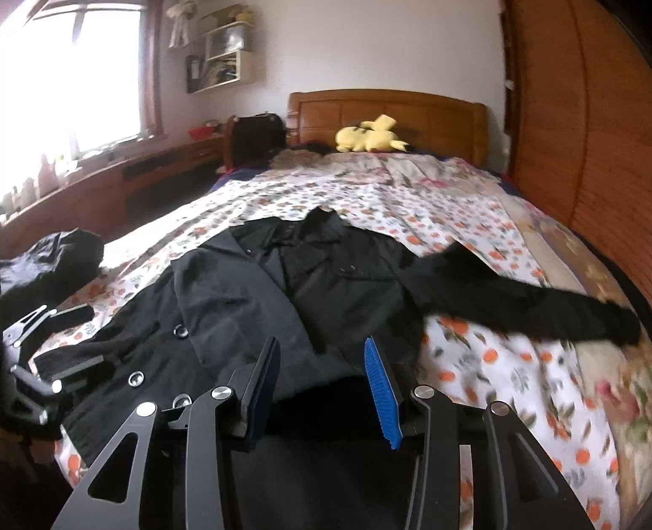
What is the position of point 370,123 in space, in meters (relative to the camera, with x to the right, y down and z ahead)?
(0.303, -0.963, 1.561)

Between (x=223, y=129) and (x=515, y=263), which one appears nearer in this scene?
(x=515, y=263)

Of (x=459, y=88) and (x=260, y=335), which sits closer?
(x=260, y=335)

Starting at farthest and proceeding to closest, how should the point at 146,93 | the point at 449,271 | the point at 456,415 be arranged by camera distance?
the point at 146,93
the point at 449,271
the point at 456,415

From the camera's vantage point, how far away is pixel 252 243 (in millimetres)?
544

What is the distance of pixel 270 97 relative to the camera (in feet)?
5.902

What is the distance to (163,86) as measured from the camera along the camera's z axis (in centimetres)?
140.2

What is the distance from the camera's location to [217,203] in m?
0.914

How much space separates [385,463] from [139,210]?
1.556 meters

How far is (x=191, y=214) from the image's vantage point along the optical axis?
2.660 feet

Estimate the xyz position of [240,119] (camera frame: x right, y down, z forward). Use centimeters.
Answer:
(-45.1, -78.4, 118.5)

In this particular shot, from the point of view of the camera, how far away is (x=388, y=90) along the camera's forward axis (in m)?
1.528

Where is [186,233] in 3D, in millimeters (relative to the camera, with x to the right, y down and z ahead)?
(-371, -87, 622)

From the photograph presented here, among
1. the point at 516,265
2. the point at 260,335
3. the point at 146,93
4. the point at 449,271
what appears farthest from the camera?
the point at 146,93

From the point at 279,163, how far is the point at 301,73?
0.921 metres

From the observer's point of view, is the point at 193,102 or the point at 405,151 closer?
the point at 405,151

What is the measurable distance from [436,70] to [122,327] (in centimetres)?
216.6

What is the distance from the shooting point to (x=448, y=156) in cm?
143.7

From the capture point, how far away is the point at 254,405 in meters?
0.070

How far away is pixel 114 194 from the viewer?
3.216ft

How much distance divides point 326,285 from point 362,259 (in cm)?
9.8

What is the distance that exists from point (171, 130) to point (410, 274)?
2.173m

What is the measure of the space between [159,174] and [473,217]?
5.272 ft
